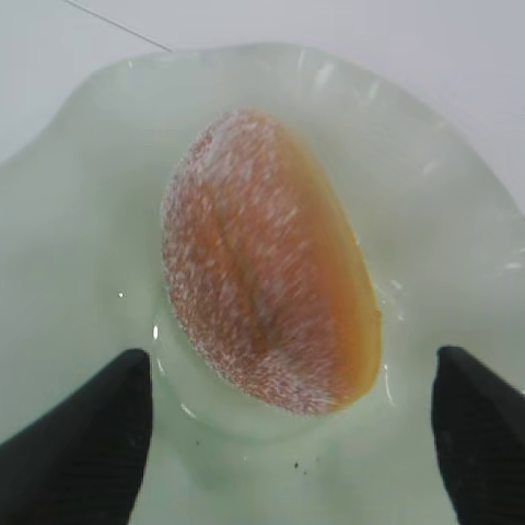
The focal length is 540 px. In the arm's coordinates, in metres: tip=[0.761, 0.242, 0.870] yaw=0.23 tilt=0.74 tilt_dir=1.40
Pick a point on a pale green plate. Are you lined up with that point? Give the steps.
Pale green plate: pixel (50, 279)
Spot straight below the gripper: (197, 397)
Error right in the image ≈ -0.061 m
Error up in the image ≈ 0.042 m
Image right, in the arm's axes = (cos(yaw), sin(yaw)) = (cos(0.23), sin(0.23)) = (0.974, 0.228)
Image up, in the arm's axes = (-sin(yaw), cos(yaw)) = (-0.228, 0.974)
Move = error right × image right + error up × image up = -0.061 × (0.974, 0.228) + 0.042 × (-0.228, 0.974) = (-0.069, 0.027) m
New position = tip + move = (0.761, 0.242) + (-0.069, 0.027) = (0.692, 0.269) m
Distance to move = √((-0.069)² + 0.027²) = 0.074 m
Lined up (within 0.02 m)? 0.074 ≥ 0.02, so no
